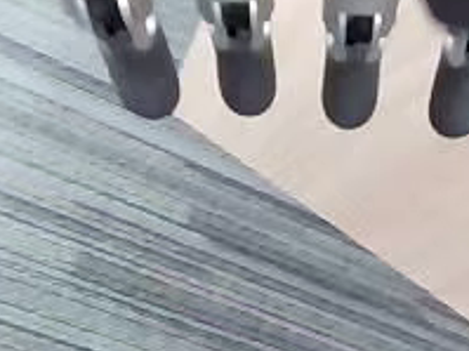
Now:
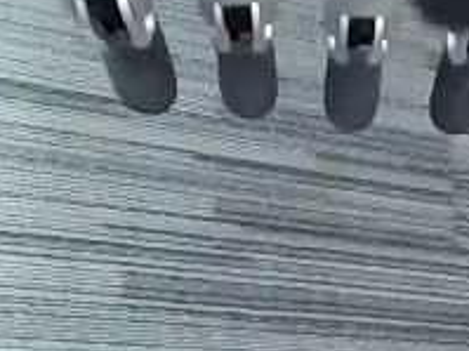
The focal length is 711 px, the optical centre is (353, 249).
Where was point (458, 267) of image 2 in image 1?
[415, 337]
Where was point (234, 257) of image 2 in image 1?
[194, 268]
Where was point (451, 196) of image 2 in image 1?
hidden
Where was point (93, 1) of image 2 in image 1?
on the gripper
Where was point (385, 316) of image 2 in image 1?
out of view
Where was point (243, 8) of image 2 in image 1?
on the gripper
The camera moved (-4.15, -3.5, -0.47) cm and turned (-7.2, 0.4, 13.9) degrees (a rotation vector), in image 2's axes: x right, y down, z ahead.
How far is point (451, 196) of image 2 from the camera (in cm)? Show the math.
Same point in image 1: hidden, so can't triangulate
Depth by eye: about 72.2 cm
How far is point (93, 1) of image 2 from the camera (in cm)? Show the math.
Same point in image 1: it moves with the camera, so can't triangulate
Depth by eye: about 12.9 cm
